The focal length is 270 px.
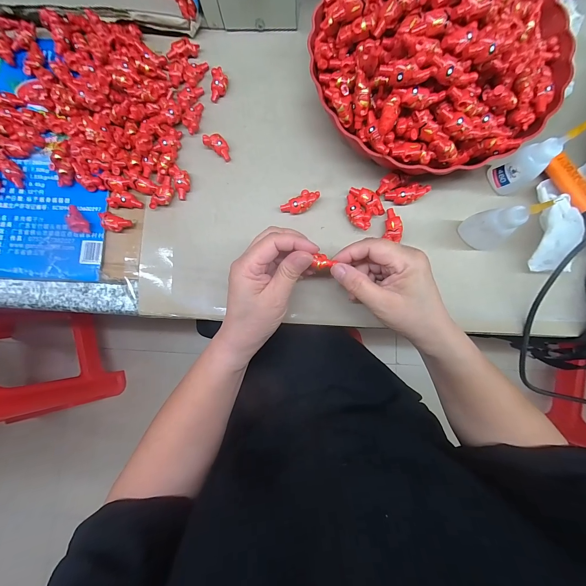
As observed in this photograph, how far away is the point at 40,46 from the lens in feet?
1.060

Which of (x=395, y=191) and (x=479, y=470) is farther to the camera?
(x=395, y=191)

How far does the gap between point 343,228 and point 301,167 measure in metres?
0.084

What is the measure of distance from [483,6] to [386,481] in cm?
35.2

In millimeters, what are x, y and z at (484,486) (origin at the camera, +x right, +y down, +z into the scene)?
(145, 146, 206)

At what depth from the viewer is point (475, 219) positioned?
25.7 cm

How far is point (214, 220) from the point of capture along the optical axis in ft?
0.989

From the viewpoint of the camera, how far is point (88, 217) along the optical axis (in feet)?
0.986

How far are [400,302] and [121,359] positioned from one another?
1.149 m

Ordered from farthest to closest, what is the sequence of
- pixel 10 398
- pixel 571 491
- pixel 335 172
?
pixel 10 398, pixel 335 172, pixel 571 491

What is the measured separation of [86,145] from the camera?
29.3cm

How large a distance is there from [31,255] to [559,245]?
546mm

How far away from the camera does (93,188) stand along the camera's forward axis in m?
0.301

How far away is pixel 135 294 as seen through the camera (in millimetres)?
304

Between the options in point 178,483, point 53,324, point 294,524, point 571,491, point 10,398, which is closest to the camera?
point 294,524

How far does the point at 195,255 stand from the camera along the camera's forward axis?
0.299 meters

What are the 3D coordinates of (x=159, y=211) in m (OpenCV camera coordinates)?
(-0.150, -0.091, 0.305)

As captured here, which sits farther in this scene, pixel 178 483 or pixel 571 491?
pixel 178 483

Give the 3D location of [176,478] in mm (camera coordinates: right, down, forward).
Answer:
(-110, 175, 256)

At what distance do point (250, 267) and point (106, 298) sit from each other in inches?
7.63

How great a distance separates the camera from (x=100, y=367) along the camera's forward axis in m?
0.954

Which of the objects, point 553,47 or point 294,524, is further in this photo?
point 553,47

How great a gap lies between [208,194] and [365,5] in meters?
0.218
